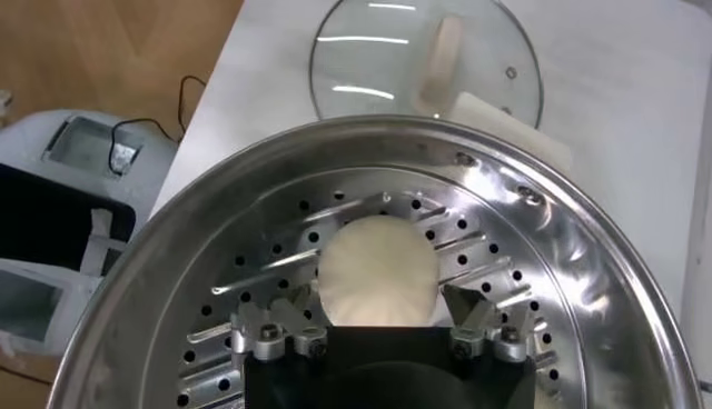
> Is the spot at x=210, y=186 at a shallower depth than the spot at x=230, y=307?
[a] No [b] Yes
[b]
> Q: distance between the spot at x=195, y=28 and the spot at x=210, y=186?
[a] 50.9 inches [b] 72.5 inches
[a]
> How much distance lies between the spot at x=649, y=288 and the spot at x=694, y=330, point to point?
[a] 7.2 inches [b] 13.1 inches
[b]
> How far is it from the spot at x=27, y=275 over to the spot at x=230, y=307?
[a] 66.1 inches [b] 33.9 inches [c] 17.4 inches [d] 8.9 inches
[b]
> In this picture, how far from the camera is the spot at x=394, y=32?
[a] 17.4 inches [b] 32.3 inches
[a]
